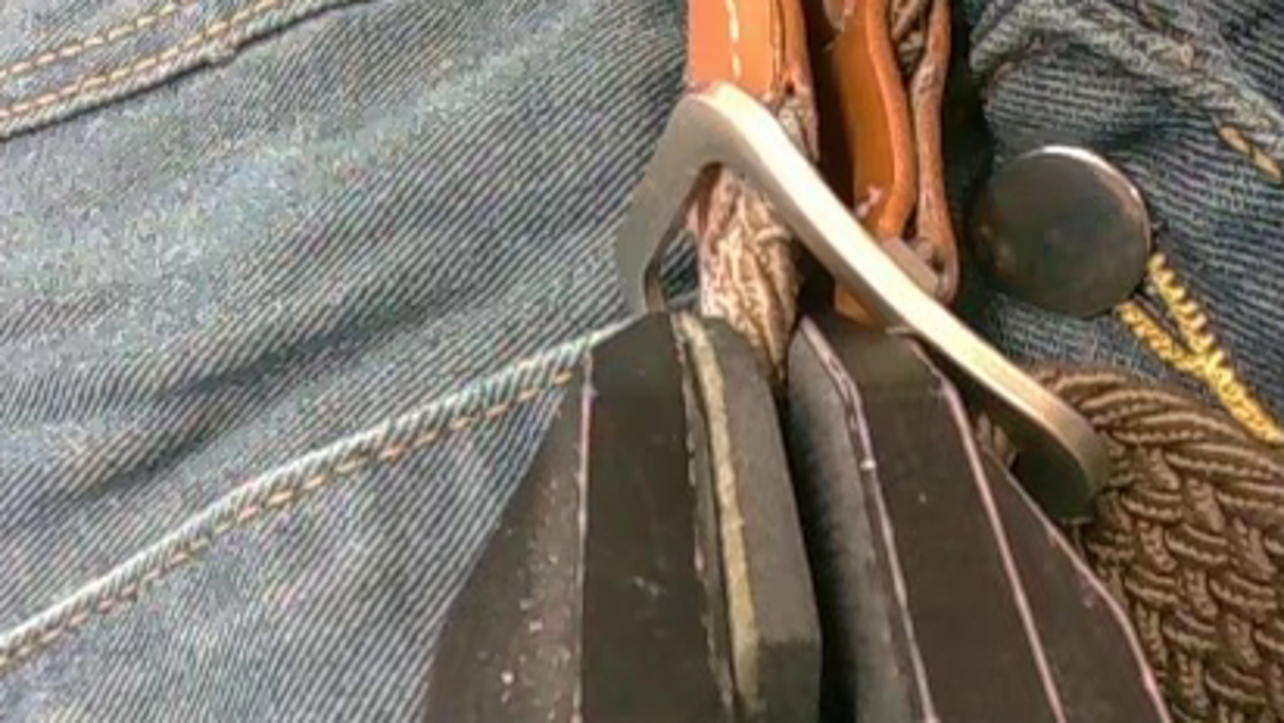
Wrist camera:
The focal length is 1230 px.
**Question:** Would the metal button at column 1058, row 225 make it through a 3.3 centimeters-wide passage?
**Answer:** Yes.

